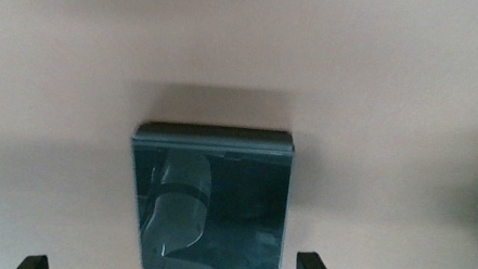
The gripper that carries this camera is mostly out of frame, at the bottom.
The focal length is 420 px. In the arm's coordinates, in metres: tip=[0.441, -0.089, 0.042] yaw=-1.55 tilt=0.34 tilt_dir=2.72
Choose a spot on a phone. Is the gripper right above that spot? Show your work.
Phone: at (216, 204)
Going straight down, the gripper lands at: (187, 206)
Gap right in the image ≈ 0.013 m
Gap up in the image ≈ 0.002 m
Image right, in the arm's axes = (cos(yaw), sin(yaw)) = (cos(-1.55), sin(-1.55)) = (0.021, -1.000)
Image up, in the arm's axes = (-sin(yaw), cos(yaw)) = (1.000, 0.021)
Move = gap right · image right + gap up · image up = 0.013 · (0.021, -1.000) + 0.002 · (1.000, 0.021) = (0.002, -0.013) m
New position = tip + move = (0.441, -0.089) + (0.002, -0.013) = (0.443, -0.102) m
Distance to move = √(0.002² + (-0.013)²) = 0.013 m
Lined up (within 0.02 m)? 0.013 < 0.02, so yes
